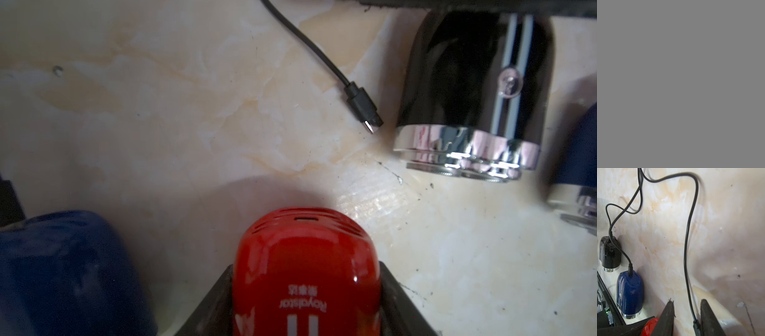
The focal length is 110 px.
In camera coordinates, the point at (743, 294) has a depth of 88 mm.
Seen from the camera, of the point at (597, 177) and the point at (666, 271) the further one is the point at (597, 177).
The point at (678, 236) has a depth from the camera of 128 mm.
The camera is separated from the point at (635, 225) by 198 mm.
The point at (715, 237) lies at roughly 95 mm from the camera.
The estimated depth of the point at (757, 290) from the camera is 80 mm.
